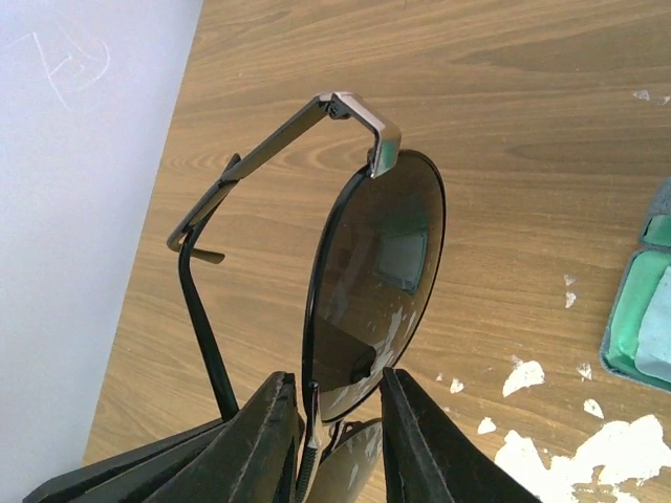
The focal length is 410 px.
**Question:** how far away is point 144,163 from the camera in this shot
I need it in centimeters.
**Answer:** Along the camera's viewing axis, point 144,163 is 50.4 cm out.

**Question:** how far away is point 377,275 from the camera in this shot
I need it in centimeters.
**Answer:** Along the camera's viewing axis, point 377,275 is 10.4 cm out.

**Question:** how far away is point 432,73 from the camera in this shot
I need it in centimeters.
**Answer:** Along the camera's viewing axis, point 432,73 is 31.0 cm out.

